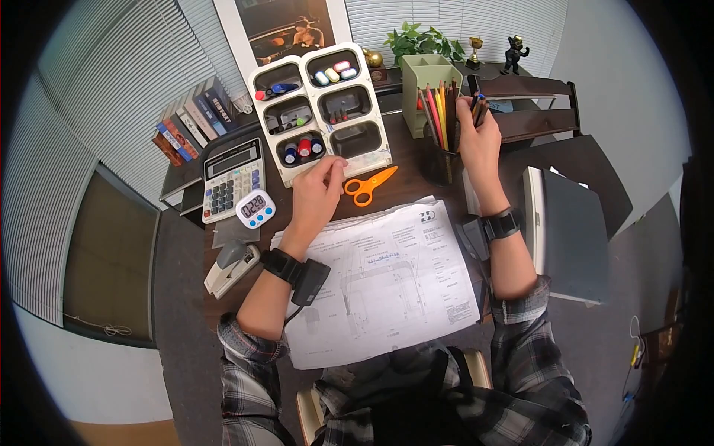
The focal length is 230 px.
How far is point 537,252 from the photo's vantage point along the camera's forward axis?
1.134 feet

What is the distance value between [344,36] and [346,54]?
0.646 m

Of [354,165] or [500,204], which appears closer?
[500,204]

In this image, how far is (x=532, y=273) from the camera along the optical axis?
238 mm

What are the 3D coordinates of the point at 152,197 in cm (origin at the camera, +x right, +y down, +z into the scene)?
(-144.1, -13.1, 119.4)

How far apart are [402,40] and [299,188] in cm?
75.0

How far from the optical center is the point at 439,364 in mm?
394

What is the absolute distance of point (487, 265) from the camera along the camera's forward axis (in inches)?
11.52

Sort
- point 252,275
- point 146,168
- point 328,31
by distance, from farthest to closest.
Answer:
point 146,168
point 328,31
point 252,275

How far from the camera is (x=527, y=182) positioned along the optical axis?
42.8 cm

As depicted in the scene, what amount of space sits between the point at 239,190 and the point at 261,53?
0.697 m

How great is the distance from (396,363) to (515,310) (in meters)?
0.280

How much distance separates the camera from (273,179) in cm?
43.6

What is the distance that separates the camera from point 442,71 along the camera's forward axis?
31.9cm

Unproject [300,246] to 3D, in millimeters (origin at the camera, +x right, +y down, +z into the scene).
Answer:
(-71, 45, 323)

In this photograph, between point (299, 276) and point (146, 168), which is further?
point (146, 168)

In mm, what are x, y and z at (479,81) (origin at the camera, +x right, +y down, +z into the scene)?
(339, -351, 453)

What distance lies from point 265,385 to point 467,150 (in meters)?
0.410

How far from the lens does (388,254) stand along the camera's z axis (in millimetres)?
333

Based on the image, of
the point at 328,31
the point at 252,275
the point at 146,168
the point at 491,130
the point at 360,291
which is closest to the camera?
the point at 491,130

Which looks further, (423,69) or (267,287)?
(423,69)

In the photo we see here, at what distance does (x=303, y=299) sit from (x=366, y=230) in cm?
14.0

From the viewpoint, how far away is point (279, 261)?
300 mm
